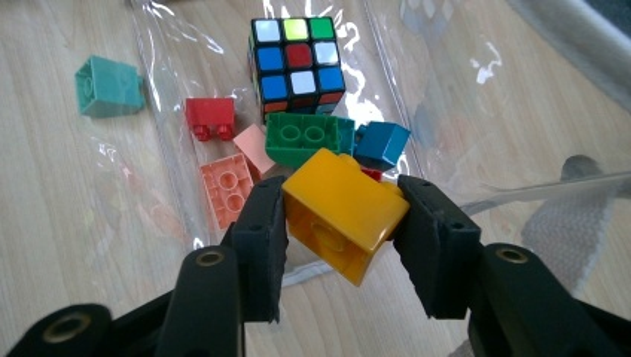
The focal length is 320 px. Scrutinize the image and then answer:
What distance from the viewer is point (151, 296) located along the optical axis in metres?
0.224

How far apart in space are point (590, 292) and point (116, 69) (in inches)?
16.77

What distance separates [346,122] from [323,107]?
23 millimetres

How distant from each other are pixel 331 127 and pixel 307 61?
0.045m

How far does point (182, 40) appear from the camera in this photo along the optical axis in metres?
0.255

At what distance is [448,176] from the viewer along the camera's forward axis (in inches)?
10.96

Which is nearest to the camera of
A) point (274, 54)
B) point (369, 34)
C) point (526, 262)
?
point (526, 262)

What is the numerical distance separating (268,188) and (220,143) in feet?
0.560

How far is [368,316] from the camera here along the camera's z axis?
0.248 meters

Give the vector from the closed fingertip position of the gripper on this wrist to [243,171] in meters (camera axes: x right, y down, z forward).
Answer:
(-0.059, -0.011, 0.113)

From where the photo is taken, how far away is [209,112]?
0.218 meters

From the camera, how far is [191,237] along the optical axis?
235 millimetres

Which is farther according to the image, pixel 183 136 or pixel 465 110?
pixel 465 110

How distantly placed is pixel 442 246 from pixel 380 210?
0.019 metres

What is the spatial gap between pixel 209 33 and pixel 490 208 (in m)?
0.279

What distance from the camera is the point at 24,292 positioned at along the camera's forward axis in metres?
0.212

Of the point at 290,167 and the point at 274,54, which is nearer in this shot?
the point at 274,54

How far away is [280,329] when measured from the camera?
23.6 cm

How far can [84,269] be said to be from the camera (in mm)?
219

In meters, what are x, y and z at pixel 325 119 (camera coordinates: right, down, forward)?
(0.007, -0.040, 0.219)

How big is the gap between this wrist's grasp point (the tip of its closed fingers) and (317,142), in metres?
0.107

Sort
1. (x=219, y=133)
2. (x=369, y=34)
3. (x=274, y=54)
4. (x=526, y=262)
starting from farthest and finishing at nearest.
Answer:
(x=369, y=34) > (x=219, y=133) > (x=274, y=54) > (x=526, y=262)

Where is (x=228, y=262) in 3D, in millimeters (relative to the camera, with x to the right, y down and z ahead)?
(-17, 17, 65)

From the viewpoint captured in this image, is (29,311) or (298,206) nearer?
(298,206)

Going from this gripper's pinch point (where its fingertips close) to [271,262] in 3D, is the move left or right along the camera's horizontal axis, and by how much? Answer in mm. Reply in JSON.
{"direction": "left", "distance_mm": 19}

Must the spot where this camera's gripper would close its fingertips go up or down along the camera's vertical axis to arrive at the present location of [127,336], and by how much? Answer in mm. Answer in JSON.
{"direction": "down", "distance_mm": 22}

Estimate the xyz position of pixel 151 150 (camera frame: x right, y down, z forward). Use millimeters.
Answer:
(-121, -21, 238)
